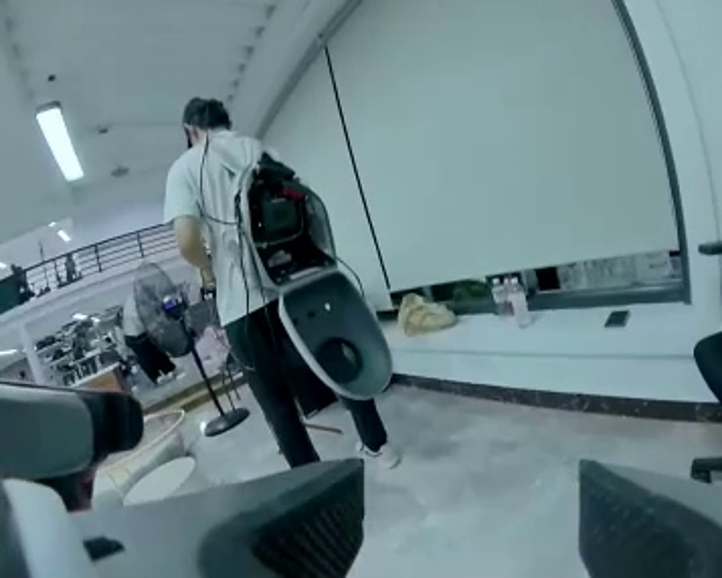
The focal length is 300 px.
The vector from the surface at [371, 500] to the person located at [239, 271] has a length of 92.4 cm.
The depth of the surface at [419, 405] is 160.9 cm.
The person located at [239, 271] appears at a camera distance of 103.7 cm.
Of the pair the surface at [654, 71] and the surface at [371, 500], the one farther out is the surface at [371, 500].
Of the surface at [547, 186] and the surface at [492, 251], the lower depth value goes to the surface at [547, 186].
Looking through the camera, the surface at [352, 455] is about 136.6 cm away.
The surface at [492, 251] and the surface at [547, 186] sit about 40.1 cm from each other.
